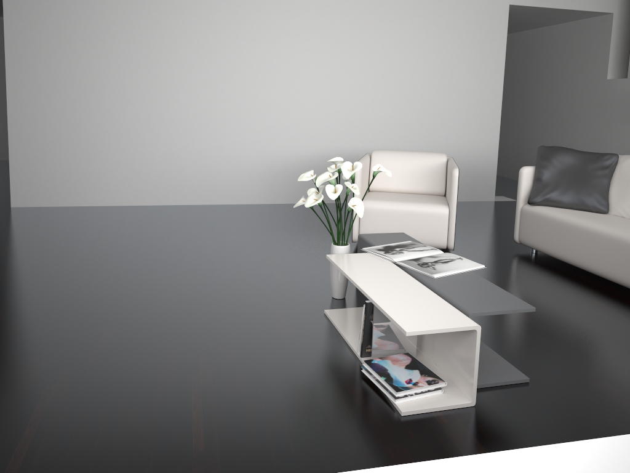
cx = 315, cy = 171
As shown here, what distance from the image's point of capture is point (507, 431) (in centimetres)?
186

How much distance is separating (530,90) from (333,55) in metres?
3.77

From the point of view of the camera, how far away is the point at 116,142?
17.6 ft

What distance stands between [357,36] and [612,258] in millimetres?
3447

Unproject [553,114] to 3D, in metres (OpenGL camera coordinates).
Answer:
(3.31, 0.79, -7.53)

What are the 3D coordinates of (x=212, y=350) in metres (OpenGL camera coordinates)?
(-0.45, -0.79, -2.39)

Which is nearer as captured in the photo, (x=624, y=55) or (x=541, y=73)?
(x=624, y=55)

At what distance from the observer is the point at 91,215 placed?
195 inches

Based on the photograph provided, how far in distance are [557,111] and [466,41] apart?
222 centimetres

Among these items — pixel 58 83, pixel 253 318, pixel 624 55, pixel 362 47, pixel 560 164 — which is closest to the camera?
pixel 253 318

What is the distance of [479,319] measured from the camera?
283 centimetres

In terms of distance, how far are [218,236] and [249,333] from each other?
1860 millimetres

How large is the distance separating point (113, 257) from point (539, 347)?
2.72 metres

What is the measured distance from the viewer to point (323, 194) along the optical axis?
5.93m

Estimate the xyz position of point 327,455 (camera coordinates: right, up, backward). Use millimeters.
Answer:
(40, -892, -1703)

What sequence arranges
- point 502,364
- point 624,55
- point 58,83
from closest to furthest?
1. point 502,364
2. point 58,83
3. point 624,55

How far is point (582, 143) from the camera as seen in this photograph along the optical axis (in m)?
6.97

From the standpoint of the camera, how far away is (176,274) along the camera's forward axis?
11.2 ft

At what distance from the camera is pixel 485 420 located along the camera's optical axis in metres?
1.92

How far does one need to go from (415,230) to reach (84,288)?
2.25m

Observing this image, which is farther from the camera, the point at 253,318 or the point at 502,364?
the point at 253,318

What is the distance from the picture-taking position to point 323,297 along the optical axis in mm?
3073

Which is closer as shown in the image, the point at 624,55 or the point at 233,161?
the point at 233,161
